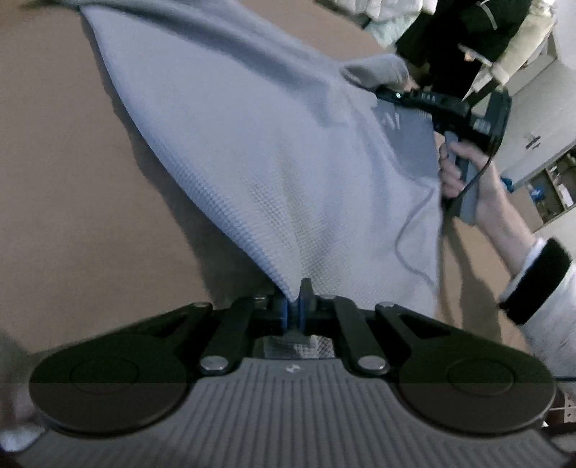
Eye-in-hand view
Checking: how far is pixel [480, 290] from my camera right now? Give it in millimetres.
344mm
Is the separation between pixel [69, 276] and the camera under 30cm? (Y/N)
Y
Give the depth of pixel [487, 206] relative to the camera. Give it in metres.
0.290m
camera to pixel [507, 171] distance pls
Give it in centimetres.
227.2cm
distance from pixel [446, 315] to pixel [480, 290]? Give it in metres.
0.147m
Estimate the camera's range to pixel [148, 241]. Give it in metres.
0.144m
